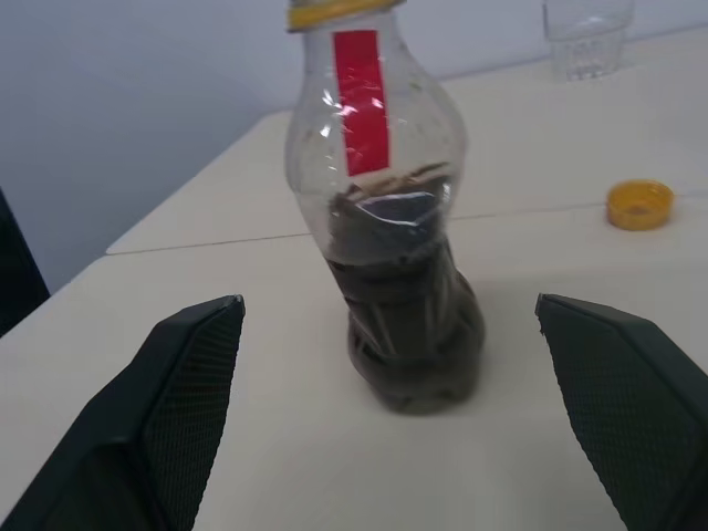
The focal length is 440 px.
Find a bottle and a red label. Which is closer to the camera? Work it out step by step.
Bottle: at (573, 33), depth ≈ 46.9 cm
Red label: at (365, 118), depth ≈ 13.1 cm
Depths: 13.1 < 46.9
Closer: red label
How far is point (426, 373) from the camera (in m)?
0.173
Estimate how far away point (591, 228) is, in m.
0.263
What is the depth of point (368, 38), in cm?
12.0
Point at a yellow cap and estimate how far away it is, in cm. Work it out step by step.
Position in the image: (639, 205)
Endpoints: (640, 180), (640, 230)
Span in the image = 230 - 180 = 50 px
Real span ≈ 3.0 cm
Distance from the camera = focal length * real span / span in the image = 440 * 3.0 / 50 = 26.4 cm
